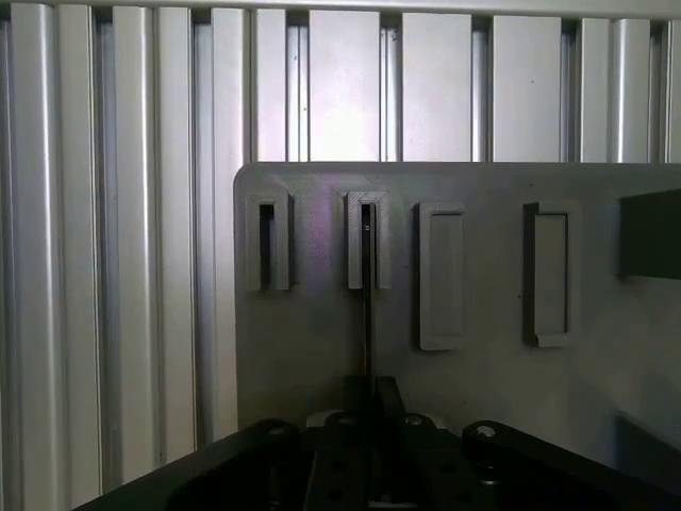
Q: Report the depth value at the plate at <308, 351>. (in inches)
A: It's 6.7 inches away.
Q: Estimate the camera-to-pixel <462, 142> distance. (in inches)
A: Pixel <462, 142> sits about 7.0 inches away.
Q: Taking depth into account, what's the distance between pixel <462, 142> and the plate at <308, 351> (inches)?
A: Around 4.3 inches, point to point.
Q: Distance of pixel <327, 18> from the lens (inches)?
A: 6.9 inches from the camera.
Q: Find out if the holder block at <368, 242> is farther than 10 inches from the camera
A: no
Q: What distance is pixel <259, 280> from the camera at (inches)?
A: Close to 5.9 inches.
